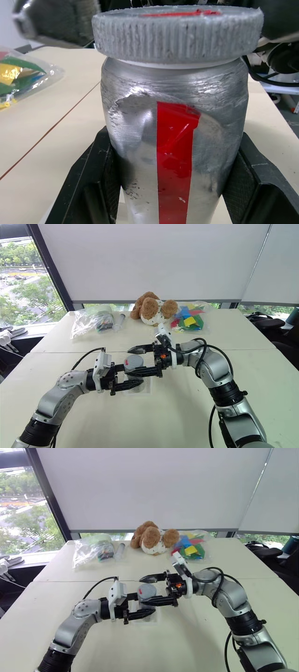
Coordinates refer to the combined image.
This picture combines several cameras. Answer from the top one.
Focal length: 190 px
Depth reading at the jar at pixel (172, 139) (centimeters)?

5.7 centimetres

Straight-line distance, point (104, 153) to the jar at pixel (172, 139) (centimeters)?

2.6 centimetres

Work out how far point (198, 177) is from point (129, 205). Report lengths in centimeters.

3.8 centimetres

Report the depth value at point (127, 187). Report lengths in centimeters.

7.4 centimetres

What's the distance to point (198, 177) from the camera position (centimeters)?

6.3 centimetres

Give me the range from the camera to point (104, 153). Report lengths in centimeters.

6.6 centimetres

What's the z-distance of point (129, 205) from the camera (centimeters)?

8.2 centimetres

